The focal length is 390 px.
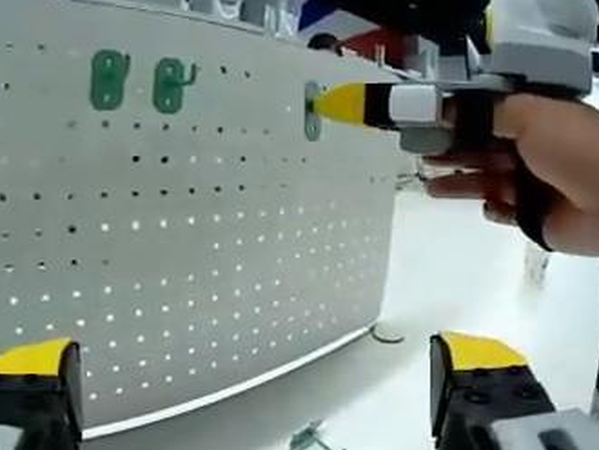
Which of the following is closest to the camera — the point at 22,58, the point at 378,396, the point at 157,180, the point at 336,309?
the point at 22,58

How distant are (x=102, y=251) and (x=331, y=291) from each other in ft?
0.952

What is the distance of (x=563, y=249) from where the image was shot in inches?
7.42

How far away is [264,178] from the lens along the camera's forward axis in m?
0.361

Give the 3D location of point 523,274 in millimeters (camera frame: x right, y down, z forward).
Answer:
(518, 133, 777)

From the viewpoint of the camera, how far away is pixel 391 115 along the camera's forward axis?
0.693 feet

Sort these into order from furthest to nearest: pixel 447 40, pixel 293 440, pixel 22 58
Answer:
1. pixel 447 40
2. pixel 293 440
3. pixel 22 58

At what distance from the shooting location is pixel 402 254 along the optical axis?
3.109 feet

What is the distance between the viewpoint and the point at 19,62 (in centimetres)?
18.7

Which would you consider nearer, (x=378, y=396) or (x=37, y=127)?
(x=37, y=127)

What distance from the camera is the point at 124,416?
0.307 m

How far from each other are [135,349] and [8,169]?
18.3 cm

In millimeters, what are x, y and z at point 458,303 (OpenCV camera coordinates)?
(294, 152, 660)

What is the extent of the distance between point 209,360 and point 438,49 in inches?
222.80

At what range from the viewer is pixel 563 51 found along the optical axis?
157 millimetres

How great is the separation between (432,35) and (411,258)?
15.776 ft

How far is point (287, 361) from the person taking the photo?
1.481 ft

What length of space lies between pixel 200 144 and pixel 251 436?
0.278 metres

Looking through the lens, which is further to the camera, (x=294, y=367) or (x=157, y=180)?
(x=294, y=367)

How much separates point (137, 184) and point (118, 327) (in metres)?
0.122

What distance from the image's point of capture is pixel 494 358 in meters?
0.098

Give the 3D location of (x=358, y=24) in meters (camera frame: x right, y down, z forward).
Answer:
(0.780, -2.398, 4.198)
